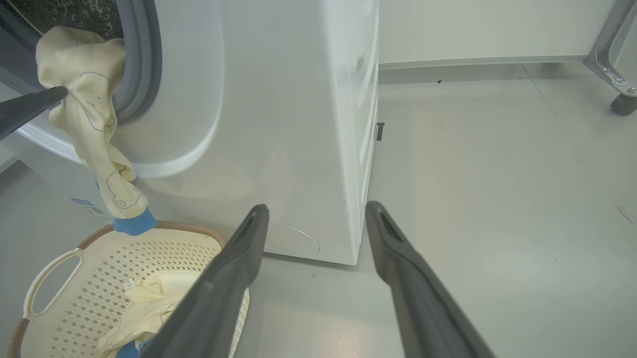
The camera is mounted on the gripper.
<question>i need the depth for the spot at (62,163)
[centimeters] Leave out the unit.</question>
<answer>37.3</answer>
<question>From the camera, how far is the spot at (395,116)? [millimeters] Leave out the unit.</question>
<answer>712</answer>
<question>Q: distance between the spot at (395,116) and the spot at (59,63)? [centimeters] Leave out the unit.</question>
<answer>69.2</answer>
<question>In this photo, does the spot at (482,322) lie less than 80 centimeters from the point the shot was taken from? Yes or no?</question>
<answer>yes</answer>
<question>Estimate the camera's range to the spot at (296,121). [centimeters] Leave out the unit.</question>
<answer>20.2</answer>
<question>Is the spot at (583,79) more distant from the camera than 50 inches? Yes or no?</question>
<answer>no</answer>
